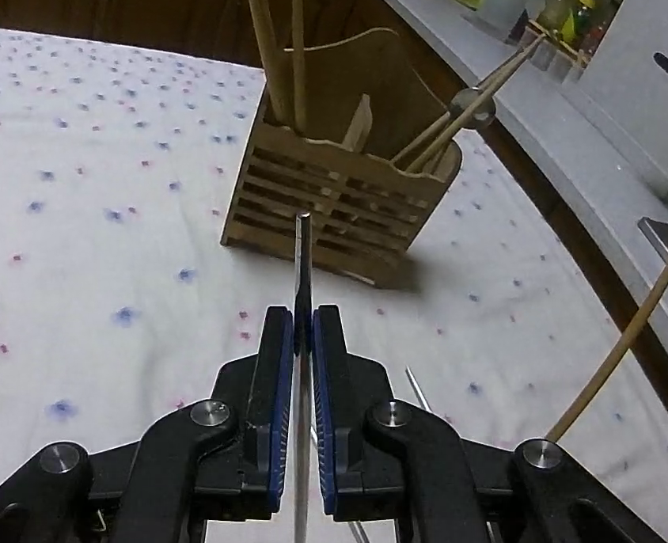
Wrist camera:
Depth reading at the spot at (605,54)?
Approximately 86.2 cm
Can you estimate how far the spot at (34,313) is from the spot at (453,279)?
Approximately 35.7 cm
closest to cam between the spot at (2,70) and the spot at (45,334)?
The spot at (45,334)
What distance separates the spot at (453,279) from the camera?
Approximately 45.7 cm
Pick the nearer of the spot at (34,313) and the spot at (514,413).
The spot at (34,313)
the depth at the spot at (256,3)?
Approximately 23.5 cm
